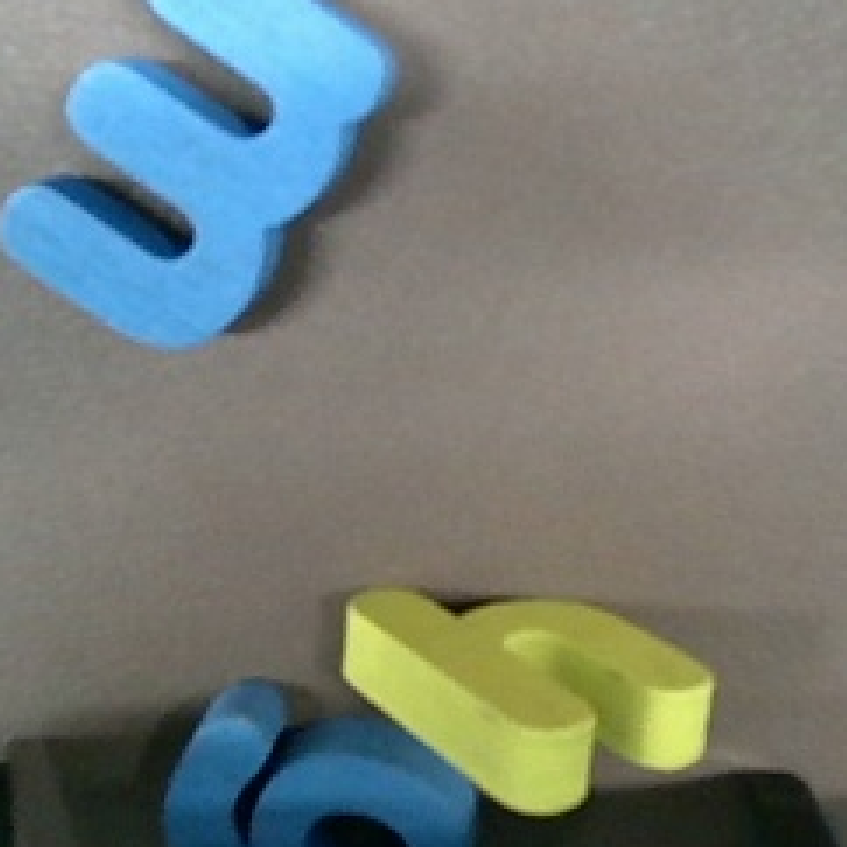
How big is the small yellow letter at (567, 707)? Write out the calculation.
Actual span ≈ 3.3 cm
Endpoints: (366, 695), (708, 717)
Span in the image = √((708 − 366)² + (717 − 695)²) = 343 px
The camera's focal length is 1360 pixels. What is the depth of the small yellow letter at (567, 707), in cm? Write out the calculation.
Depth = focal length × actual span ÷ span in the image = 1360 × 3.3 ÷ 343 = 13.1 cm
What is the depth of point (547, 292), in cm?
13.2
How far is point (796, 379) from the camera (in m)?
0.132
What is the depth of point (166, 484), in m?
0.141
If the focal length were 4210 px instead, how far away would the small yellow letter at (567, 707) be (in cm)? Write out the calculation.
Depth = focal length × actual span ÷ span in the image = 4210 × 3.3 ÷ 343 = 40.5 cm
